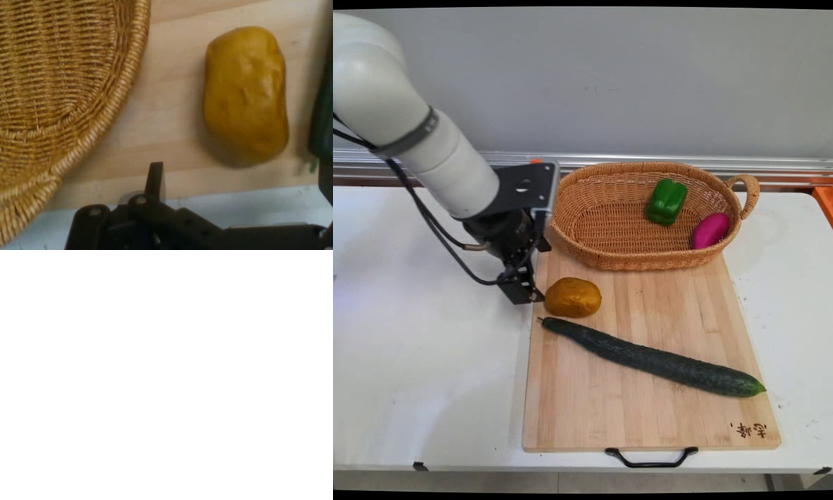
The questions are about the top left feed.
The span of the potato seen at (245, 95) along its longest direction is 9.3 cm.
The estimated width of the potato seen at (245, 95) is 5.2 cm.
